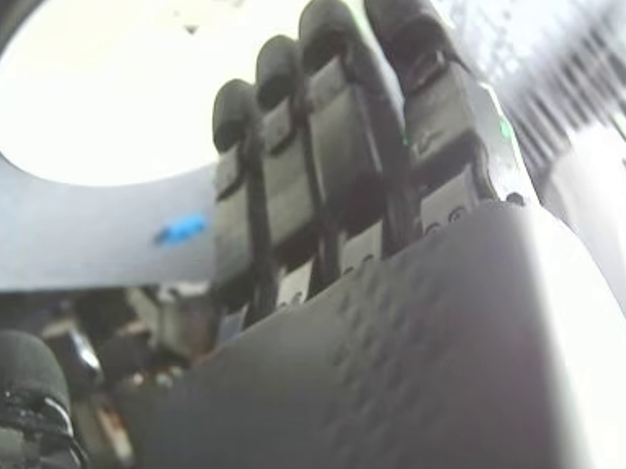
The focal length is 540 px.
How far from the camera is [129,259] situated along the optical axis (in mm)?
547

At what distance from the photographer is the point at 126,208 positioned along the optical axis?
412 millimetres

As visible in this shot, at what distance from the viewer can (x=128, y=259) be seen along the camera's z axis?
547 mm

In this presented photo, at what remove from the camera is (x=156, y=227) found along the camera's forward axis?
19.44 inches
